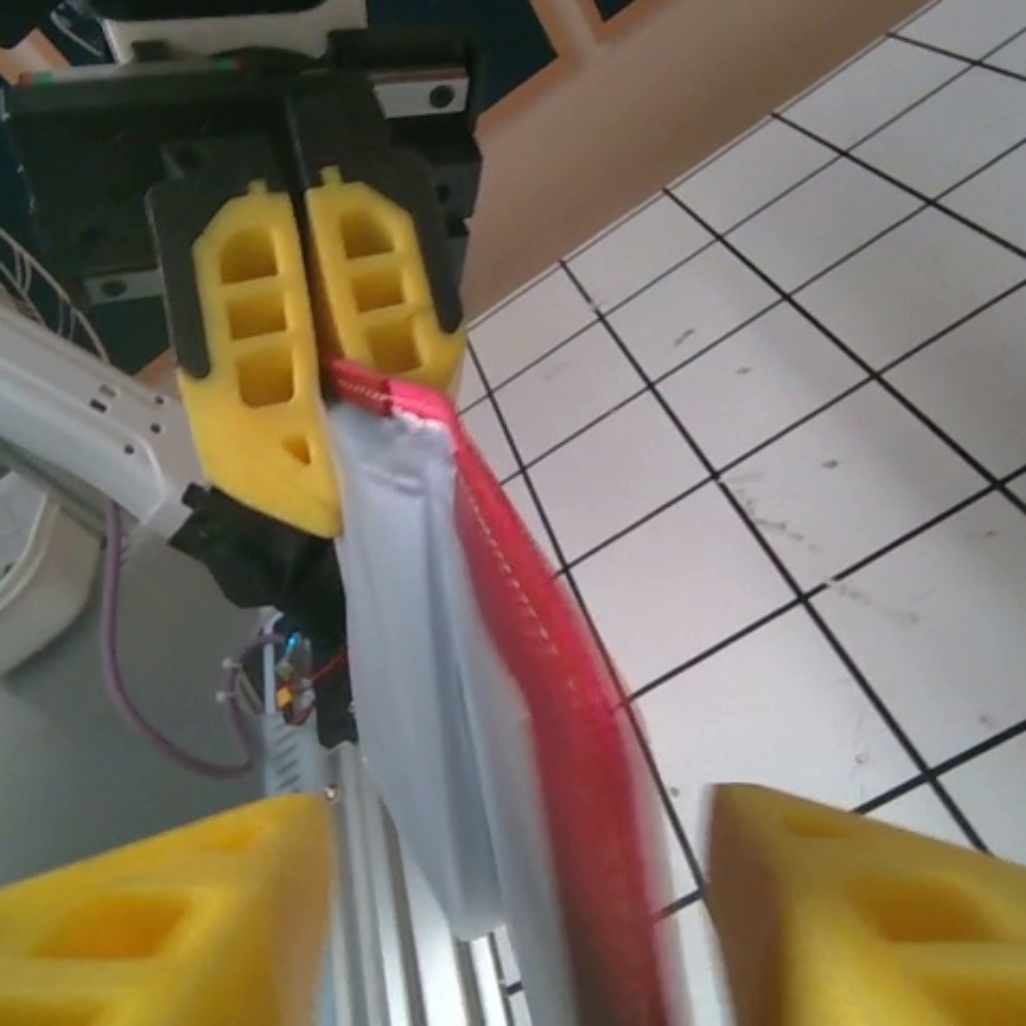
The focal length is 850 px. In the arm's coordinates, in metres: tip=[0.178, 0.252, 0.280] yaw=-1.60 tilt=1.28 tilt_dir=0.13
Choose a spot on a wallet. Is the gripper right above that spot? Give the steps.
Wallet: pixel (552, 663)
Spot straight below the gripper: below the picture
Error right in the picture ≈ 0.017 m
Error up in the picture ≈ 0.003 m
Picture right, in the arm's axes = (cos(yaw), sin(yaw)) = (cos(-1.60), sin(-1.60)) = (-0.029, -1.000)
Picture up, in the arm's axes = (-sin(yaw), cos(yaw)) = (1.000, -0.029)
Move = error right · picture right + error up · picture up = 0.017 · (-0.029, -1.000) + 0.003 · (1.000, -0.029) = (0.003, -0.017) m
New position = tip + move = (0.178, 0.252) + (0.003, -0.017) = (0.181, 0.235) m
Length of the move = √(0.003² + (-0.017)²) = 0.017 m
Lined up (within 0.02 m)? 0.017 < 0.02, so yes
